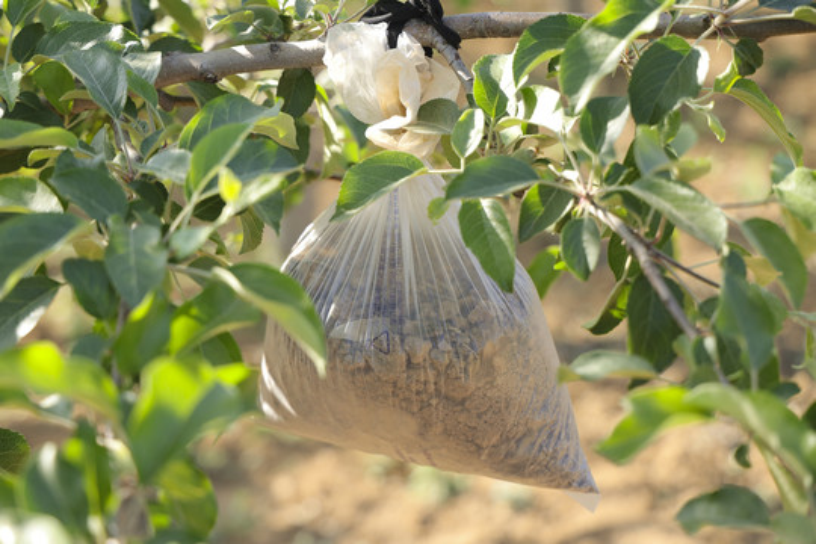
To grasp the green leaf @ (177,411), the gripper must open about 1.6 inches.
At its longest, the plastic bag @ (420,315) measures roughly 14.5 inches.
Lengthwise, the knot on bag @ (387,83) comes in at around 4.5 inches.
